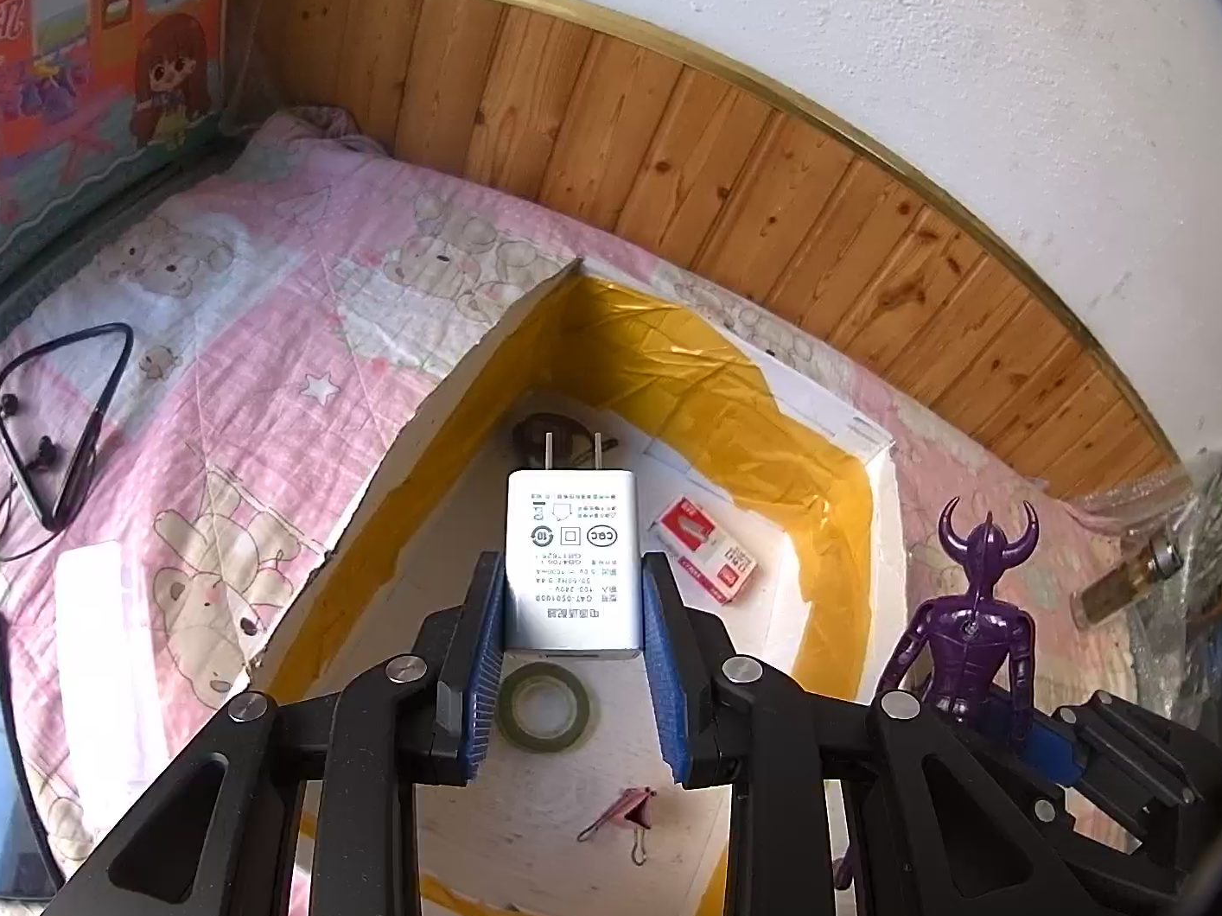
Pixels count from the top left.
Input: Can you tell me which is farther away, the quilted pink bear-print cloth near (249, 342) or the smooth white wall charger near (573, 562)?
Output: the quilted pink bear-print cloth
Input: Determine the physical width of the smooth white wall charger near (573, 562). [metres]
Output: 0.029 m
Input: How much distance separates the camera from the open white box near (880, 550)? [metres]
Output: 0.250 m
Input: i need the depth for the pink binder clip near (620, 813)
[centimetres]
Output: 20.1 cm
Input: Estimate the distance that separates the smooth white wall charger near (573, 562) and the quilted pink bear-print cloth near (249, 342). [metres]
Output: 0.324 m
